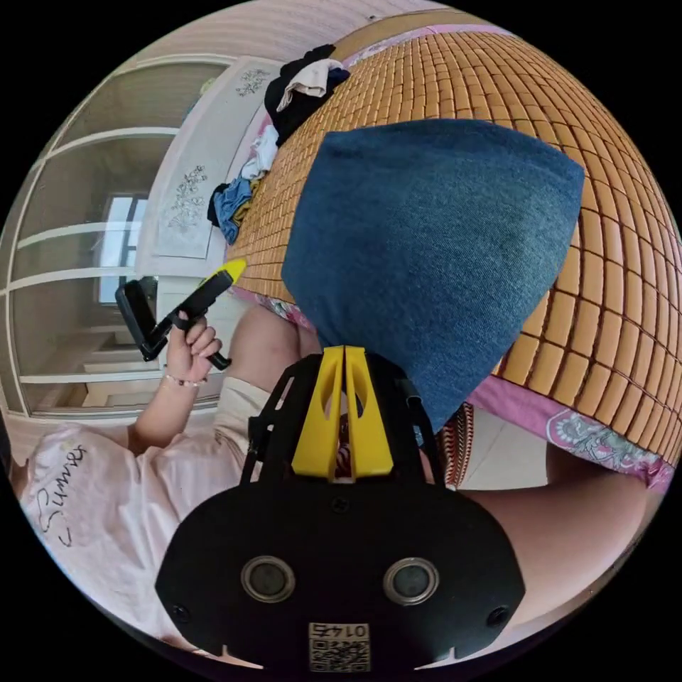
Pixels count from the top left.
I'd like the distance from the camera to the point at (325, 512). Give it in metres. 0.042 metres.
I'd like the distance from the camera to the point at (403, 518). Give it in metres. 0.039 metres.
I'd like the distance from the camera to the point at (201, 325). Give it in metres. 0.240 metres.
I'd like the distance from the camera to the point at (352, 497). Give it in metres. 0.045 metres.
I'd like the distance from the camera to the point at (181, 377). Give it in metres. 0.247 metres.
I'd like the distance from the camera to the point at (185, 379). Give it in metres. 0.253 metres.
